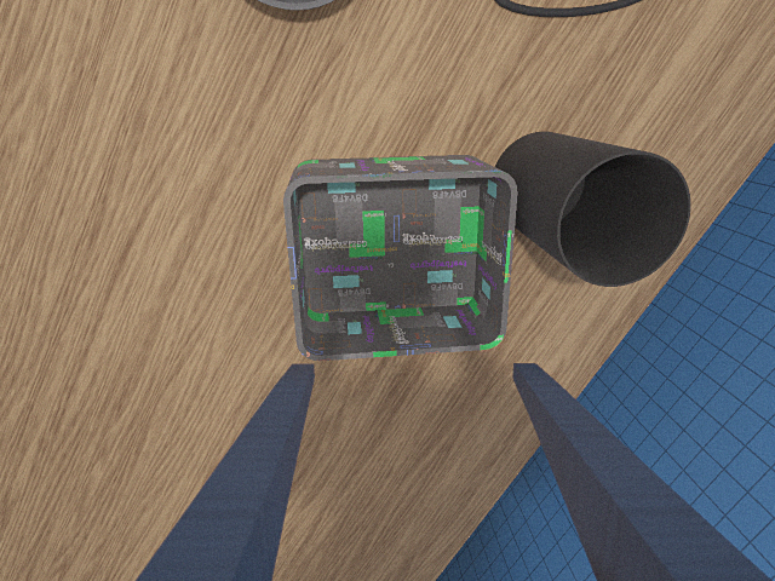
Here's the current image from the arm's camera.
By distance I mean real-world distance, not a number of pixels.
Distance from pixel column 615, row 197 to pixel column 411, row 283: 18 cm
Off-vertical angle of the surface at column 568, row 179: 0°
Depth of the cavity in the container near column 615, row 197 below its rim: 14 cm
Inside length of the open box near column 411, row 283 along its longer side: 15 cm
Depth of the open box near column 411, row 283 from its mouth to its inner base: 8 cm
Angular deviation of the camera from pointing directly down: 23°
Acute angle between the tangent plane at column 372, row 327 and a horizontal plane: 90°
